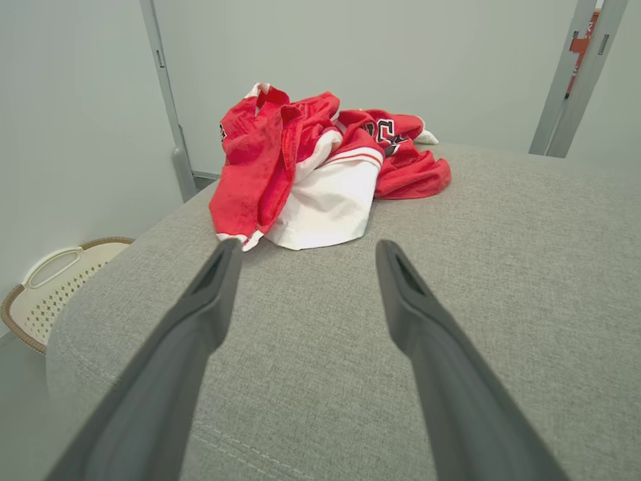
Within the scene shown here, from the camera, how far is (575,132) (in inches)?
28.19

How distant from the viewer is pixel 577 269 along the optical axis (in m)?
0.266

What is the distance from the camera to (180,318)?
7.1 cm

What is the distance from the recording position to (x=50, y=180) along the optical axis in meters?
0.534

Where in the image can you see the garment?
(311, 167)

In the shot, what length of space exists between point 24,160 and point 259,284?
1.668ft

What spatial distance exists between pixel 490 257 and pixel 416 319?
227 millimetres

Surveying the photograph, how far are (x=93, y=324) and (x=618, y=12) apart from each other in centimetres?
91.0

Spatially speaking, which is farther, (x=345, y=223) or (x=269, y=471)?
(x=345, y=223)

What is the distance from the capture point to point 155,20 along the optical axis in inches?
32.87

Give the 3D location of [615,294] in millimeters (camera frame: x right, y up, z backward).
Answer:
(210, -38, -246)

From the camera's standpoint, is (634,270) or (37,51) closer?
(634,270)

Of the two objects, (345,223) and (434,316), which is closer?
(434,316)

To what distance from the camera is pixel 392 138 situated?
0.401m

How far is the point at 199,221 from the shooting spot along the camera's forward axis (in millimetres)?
334

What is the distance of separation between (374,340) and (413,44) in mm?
703

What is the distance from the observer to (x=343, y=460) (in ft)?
0.598

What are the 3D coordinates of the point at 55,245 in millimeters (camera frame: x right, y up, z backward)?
(-477, -10, -567)
